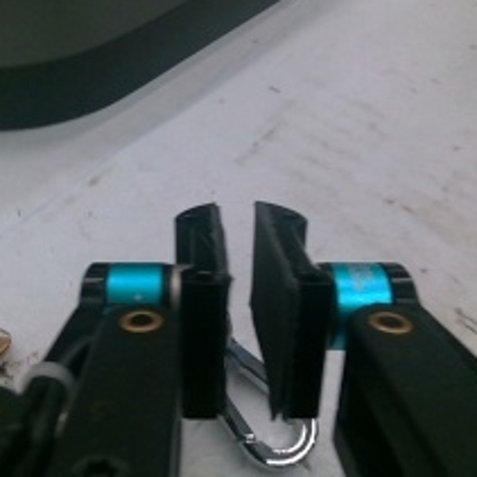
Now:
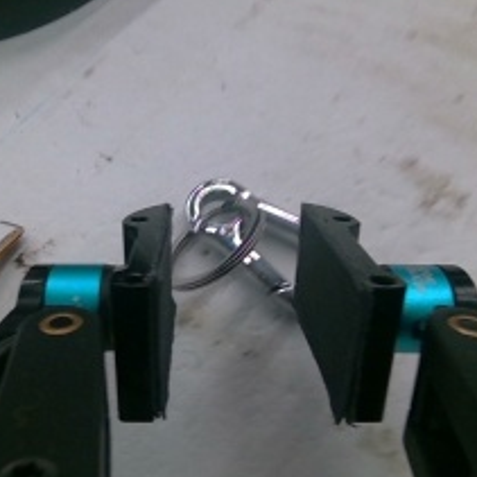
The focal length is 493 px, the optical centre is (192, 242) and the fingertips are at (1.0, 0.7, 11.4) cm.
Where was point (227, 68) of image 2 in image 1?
[224, 203]
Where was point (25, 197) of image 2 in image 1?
[17, 302]
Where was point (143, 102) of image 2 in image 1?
[142, 223]
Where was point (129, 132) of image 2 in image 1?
[125, 252]
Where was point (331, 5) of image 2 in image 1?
[323, 159]
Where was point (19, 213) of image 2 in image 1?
[8, 318]
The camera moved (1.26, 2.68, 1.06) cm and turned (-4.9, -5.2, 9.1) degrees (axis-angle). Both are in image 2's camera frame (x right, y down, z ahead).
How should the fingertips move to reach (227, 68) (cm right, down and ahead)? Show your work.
In image 1: (224, 203)
Lens distortion: small
Without the rotation = (224, 203) rotated by (4.9, 5.2, -9.1) degrees = (260, 151)
Parallax in y = 151 - 68 = 83 px
Pixels from centre = 151 - 242 = -91 px
Depth = (focal length × move down - pixels from centre × move ahead) / parallax = (493 × 2.68 - (-91) × 1.06) / 83 = (1321.24 - (-96.46)) / 83 = 1417.7 / 83 = 17.1 cm
Right of the camera = (x - centre x) × depth / focal length = (227 - 192) × 17.1 / 493 = 1.2 cm
Down from the camera = (y - centre y) × depth / focal length = (68 - 242) × 17.1 / 493 = -6.0 cm
Offset = (right, down, depth) - fingertips = (1.2, -6.0, 17.1) - (1.0, 0.7, 11.4) = (0.2, -6.7, 5.7) cm
If I closed now, would that point be between the fingertips? no
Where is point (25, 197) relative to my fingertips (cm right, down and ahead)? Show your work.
In image 1: (17, 302)
Lens distortion: small
Without the rotation = (17, 302) rotated by (4.9, 5.2, -9.1) degrees = (75, 281)
Parallax in y = 281 - 197 = 84 px
Pixels from centre = 281 - 242 = 39 px
Depth = (focal length × move down - pixels from centre × move ahead) / parallax = (493 × 2.68 - 39 × 1.06) / 84 = (1321.24 - 41.34) / 84 = 1279.9 / 84 = 15.2 cm
Right of the camera = (x - centre x) × depth / focal length = (25 - 192) × 15.2 / 493 = -5.1 cm
Down from the camera = (y - centre y) × depth / focal length = (197 - 242) × 15.2 / 493 = -1.4 cm
Offset = (right, down, depth) - fingertips = (-5.1, -1.4, 15.2) - (1.0, 0.7, 11.4) = (-6.1, -2.1, 3.8) cm
If I closed now, would that point be between the fingertips? no
